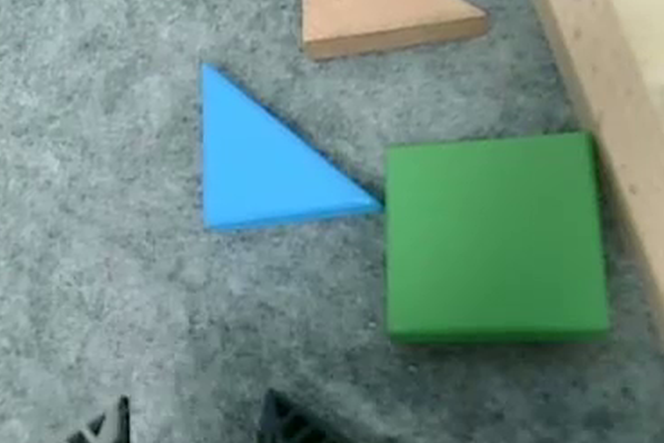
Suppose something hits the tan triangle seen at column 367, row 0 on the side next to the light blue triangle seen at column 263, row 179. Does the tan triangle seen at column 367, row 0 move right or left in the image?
right
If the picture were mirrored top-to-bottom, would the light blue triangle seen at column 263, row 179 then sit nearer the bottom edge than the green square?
yes
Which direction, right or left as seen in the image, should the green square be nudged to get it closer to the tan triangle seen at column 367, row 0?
left
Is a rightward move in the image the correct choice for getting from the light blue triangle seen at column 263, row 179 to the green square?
yes
